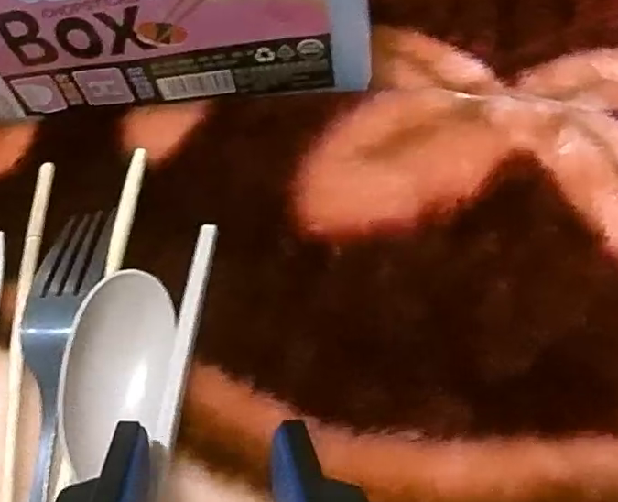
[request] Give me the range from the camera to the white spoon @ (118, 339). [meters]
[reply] 0.133m
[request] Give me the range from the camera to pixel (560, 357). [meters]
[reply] 0.130m
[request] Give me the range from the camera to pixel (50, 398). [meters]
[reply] 0.133m
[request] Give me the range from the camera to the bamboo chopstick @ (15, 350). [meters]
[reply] 0.140m
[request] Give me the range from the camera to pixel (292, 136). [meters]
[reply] 0.174m
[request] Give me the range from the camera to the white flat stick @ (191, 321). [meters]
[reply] 0.139m
